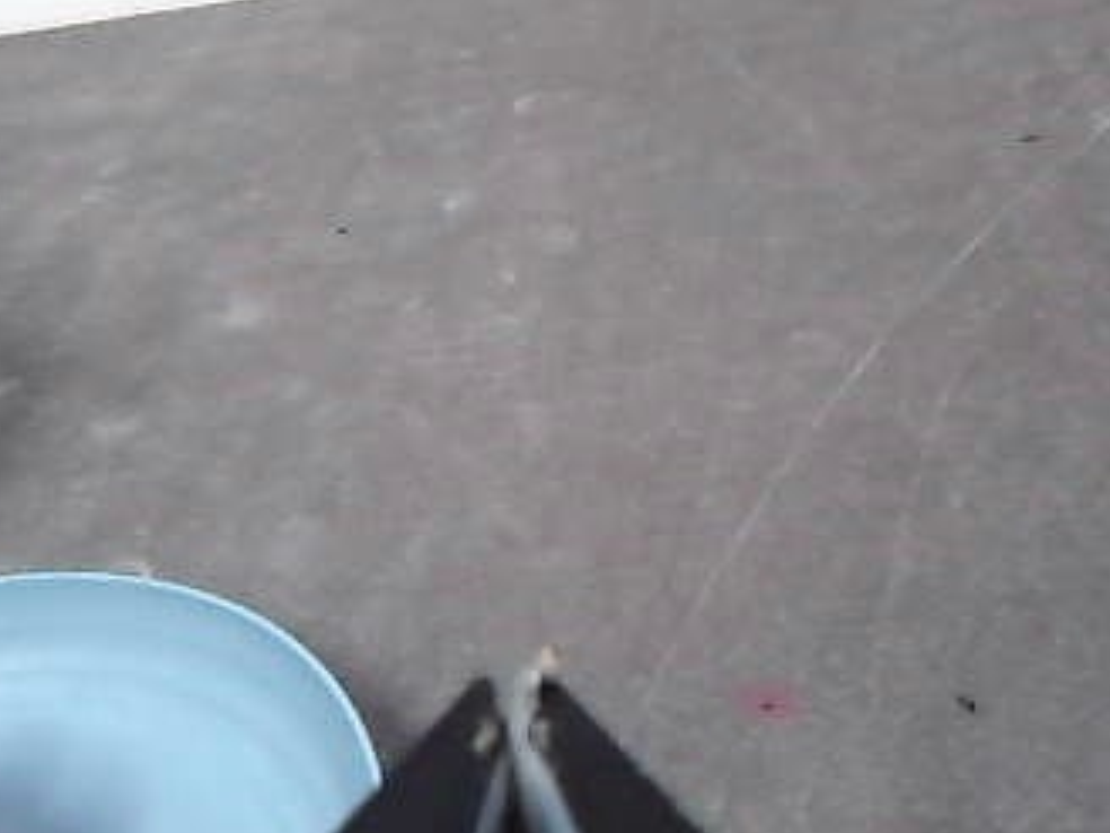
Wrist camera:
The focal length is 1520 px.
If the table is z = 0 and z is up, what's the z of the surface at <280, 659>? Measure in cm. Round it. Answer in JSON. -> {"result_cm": 2}
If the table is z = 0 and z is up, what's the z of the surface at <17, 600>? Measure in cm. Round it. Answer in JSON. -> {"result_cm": 2}
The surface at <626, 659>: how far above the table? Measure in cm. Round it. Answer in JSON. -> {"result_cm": 0}
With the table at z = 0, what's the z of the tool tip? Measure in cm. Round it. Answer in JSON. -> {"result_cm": 12}
